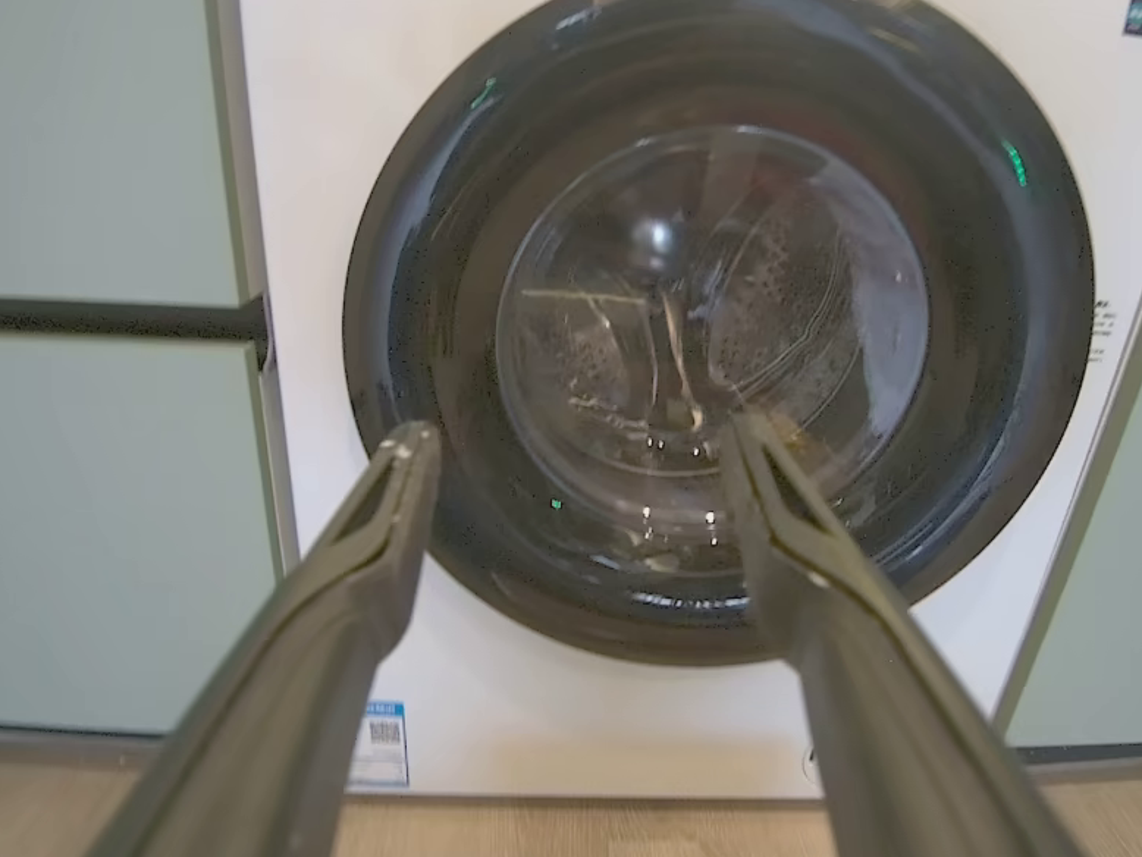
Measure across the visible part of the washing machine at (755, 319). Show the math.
Actual size ≈ 61.2 cm
Opposite edges: (272, 319), (1132, 319)
Size in pixels = 1132 - 272 = 860 px
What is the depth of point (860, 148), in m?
0.460
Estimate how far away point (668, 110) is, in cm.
44.3
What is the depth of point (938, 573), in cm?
53.4
